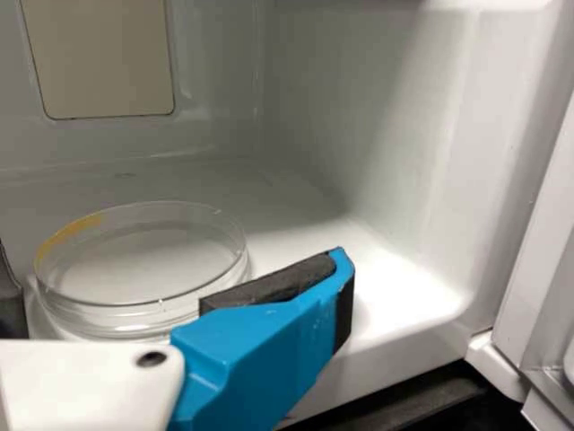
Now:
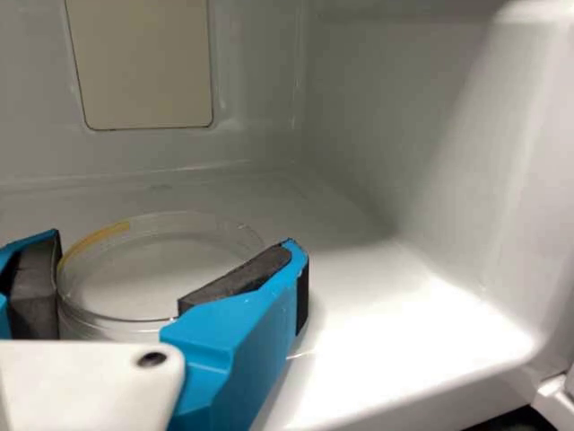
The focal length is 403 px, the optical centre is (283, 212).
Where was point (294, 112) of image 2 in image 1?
[256, 100]
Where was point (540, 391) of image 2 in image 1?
[471, 345]
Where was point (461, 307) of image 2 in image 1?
[401, 273]
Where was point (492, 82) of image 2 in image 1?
[421, 65]
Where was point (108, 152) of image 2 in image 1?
[70, 141]
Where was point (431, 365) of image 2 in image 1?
[369, 323]
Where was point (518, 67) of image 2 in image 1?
[441, 51]
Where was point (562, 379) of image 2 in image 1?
[489, 334]
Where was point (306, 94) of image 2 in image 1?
[266, 83]
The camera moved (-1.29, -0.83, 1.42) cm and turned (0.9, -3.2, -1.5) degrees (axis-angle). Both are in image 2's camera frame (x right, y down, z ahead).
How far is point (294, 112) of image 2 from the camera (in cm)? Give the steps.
In image 1: (256, 100)
Lens distortion: small
Corrected for the turn = (256, 100) rotated by (-0.9, 3.2, 1.5) degrees = (281, 107)
Shift in x = 281 − 294 = -13 px
Pixels from centre = 281 − 283 = -2 px
Depth = (focal length × move right − pixels from centre × move ahead) ÷ shift = (403 × (-1.29) − (-2) × 1.42) ÷ (-13) = (-519.87 − (-2.84)) ÷ (-13) = -517.03 ÷ (-13) = 39.8 cm
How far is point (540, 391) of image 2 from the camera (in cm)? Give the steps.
In image 1: (471, 345)
Lens distortion: small
Corrected for the turn = (471, 345) rotated by (-0.9, 3.2, 1.5) degrees = (497, 361)
Shift in x = 497 − 540 = -43 px
Pixels from centre = 497 − 283 = 214 px
Depth = (focal length × move right − pixels from centre × move ahead) ÷ shift = (403 × (-1.29) − 214 × 1.42) ÷ (-43) = (-519.87 − 303.88) ÷ (-43) = -823.75 ÷ (-43) = 19.2 cm
